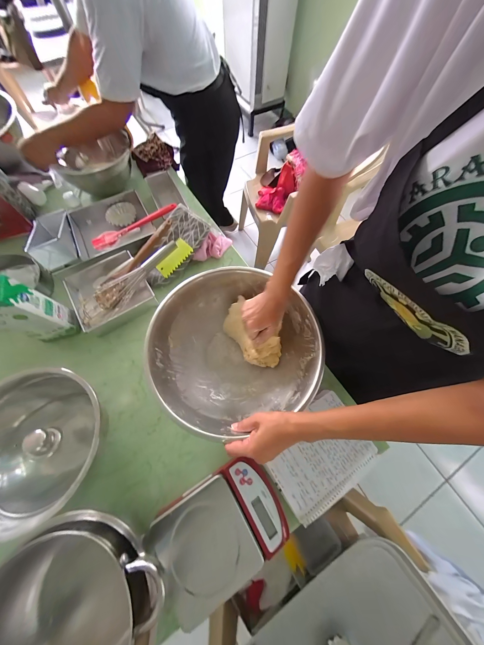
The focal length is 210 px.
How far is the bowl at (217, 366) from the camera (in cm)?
47.4
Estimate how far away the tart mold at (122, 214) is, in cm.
66.6
